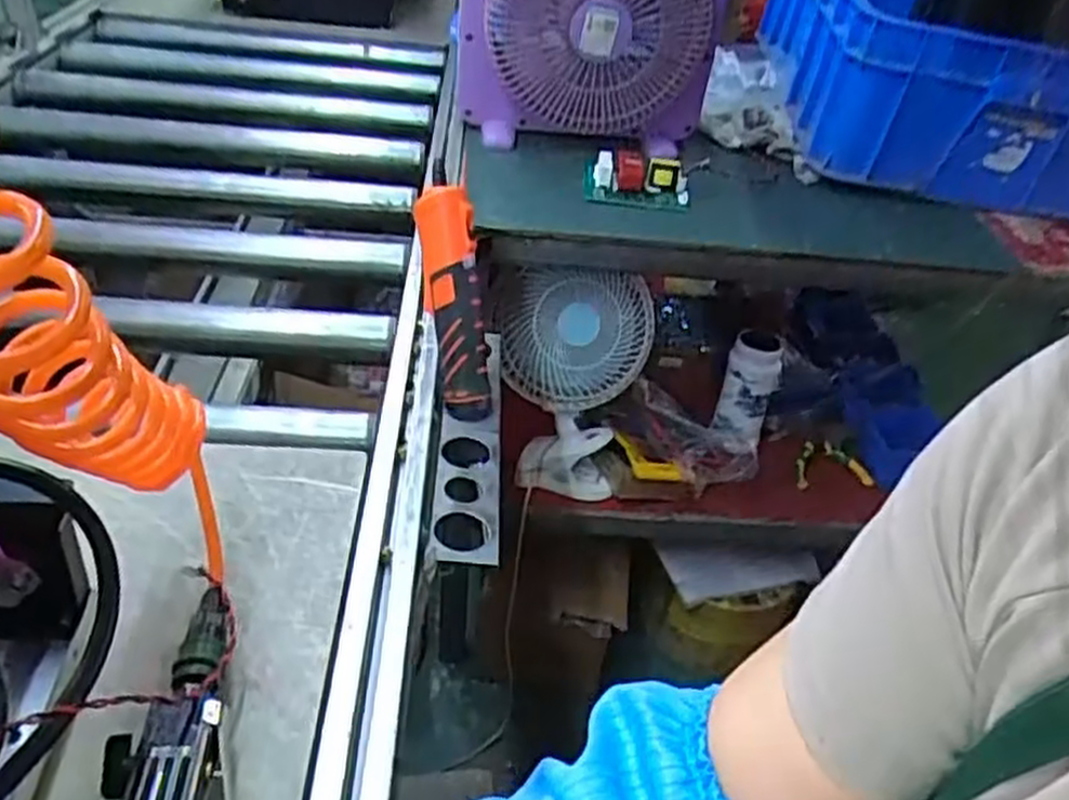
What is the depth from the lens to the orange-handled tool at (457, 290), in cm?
72.9
